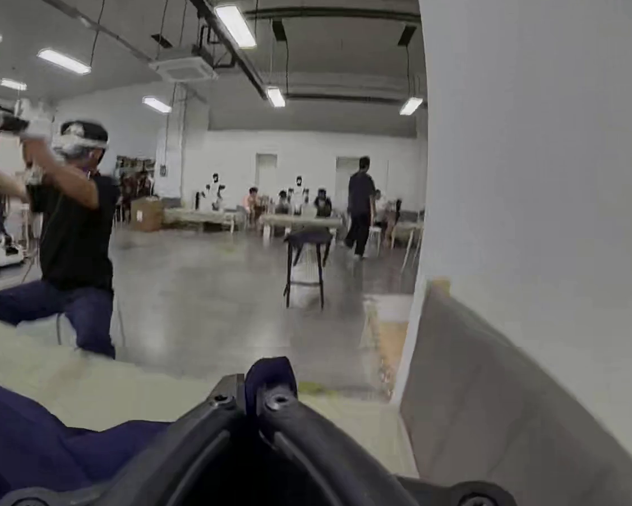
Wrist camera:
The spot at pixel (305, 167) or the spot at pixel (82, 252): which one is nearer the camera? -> spot at pixel (82, 252)
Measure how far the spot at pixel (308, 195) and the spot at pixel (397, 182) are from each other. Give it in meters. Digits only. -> 2.67
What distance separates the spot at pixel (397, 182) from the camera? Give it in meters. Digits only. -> 9.07
